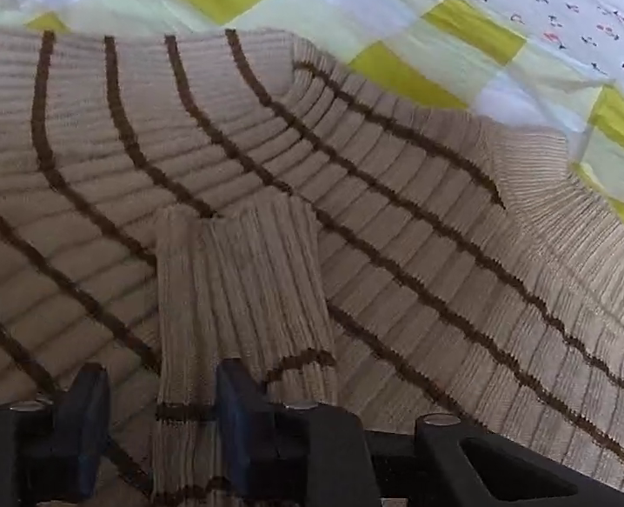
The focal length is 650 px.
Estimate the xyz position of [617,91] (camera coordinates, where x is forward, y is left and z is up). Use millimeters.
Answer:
(368, -197, 95)

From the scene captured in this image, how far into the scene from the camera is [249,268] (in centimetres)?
19.6

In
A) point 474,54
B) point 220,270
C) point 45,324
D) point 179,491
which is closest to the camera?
point 179,491

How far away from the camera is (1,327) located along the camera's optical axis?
162 mm

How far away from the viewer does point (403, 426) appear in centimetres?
18.2

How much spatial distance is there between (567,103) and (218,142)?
214 millimetres

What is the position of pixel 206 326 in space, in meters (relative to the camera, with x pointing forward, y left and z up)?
(0.178, 0.029, -0.020)

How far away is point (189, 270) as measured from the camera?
0.192 meters

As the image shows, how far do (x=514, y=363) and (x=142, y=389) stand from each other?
0.388ft

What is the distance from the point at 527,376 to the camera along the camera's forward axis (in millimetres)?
204

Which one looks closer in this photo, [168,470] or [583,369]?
[168,470]

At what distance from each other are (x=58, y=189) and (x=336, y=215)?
9.5 centimetres

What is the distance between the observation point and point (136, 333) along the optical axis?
178mm

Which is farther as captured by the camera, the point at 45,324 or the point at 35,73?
the point at 35,73

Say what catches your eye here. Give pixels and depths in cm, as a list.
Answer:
- collar [623,264]: 24.2 cm

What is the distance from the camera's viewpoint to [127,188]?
206 millimetres

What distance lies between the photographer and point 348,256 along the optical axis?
215mm
